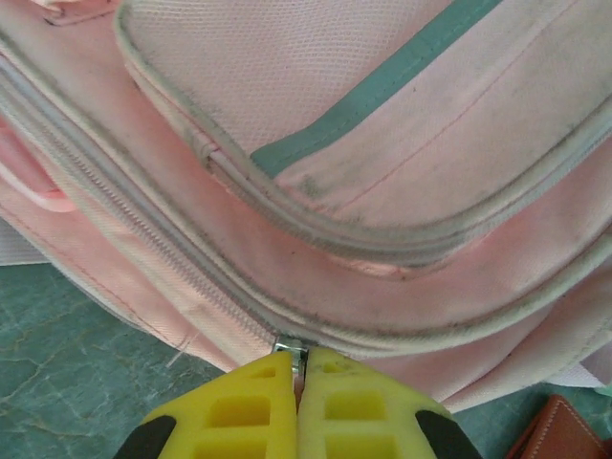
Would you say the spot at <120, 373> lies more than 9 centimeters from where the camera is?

Yep.

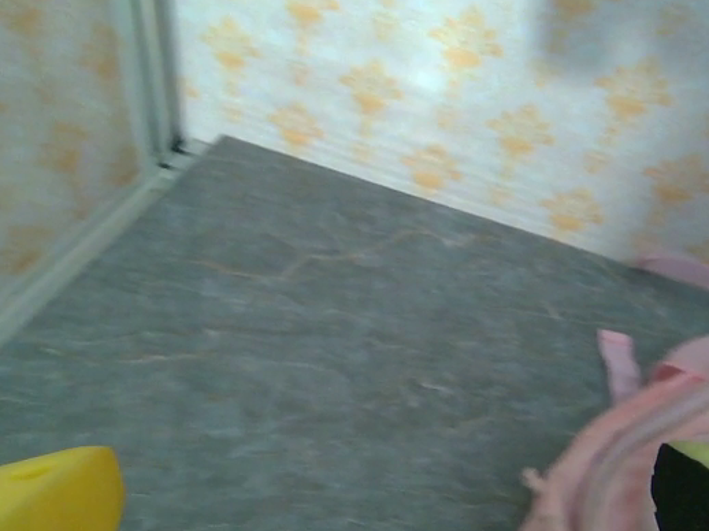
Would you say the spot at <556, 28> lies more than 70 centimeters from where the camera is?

Nope.

